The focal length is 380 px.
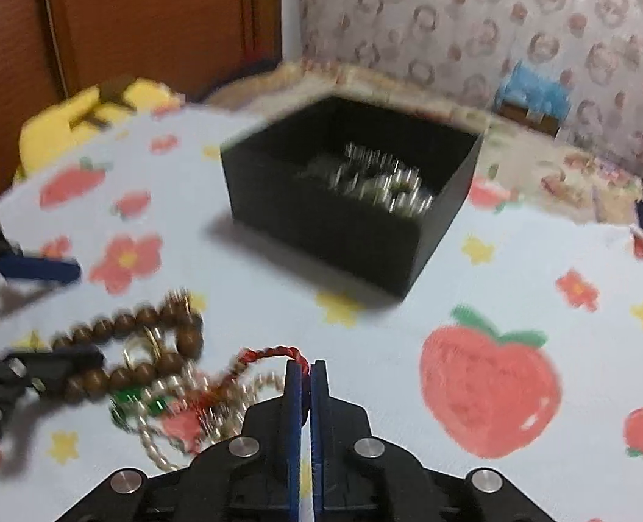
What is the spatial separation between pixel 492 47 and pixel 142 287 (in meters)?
2.029

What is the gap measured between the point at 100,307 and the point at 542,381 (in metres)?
0.253

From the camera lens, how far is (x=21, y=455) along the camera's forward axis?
12.5 cm

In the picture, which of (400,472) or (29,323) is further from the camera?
(29,323)

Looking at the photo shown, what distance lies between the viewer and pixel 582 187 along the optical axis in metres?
0.883

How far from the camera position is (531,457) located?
0.446 ft

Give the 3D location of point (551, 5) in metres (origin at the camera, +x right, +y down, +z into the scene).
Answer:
(1.135, -1.261, 1.253)

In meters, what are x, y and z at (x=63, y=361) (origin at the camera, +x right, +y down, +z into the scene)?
(-0.123, 0.047, 0.144)

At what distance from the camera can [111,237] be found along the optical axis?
0.243m

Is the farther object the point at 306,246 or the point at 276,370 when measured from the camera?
the point at 306,246

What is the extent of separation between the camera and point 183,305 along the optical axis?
0.189 meters

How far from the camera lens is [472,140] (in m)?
0.243

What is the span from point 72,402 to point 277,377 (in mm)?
109

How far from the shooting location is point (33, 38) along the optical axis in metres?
0.569

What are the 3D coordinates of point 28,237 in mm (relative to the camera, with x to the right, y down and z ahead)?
(-247, -23, 247)

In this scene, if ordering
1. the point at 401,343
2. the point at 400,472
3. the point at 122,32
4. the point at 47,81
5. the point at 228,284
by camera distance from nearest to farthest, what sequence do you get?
the point at 400,472
the point at 401,343
the point at 228,284
the point at 47,81
the point at 122,32

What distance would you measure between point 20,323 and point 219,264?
14.4 centimetres

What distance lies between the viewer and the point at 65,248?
0.236 m

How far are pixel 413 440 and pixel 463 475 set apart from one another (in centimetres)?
2.8

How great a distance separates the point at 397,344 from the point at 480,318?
0.053m

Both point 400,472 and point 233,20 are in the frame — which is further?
point 233,20

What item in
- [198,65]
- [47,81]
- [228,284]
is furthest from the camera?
[198,65]

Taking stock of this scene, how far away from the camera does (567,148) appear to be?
1.031 meters
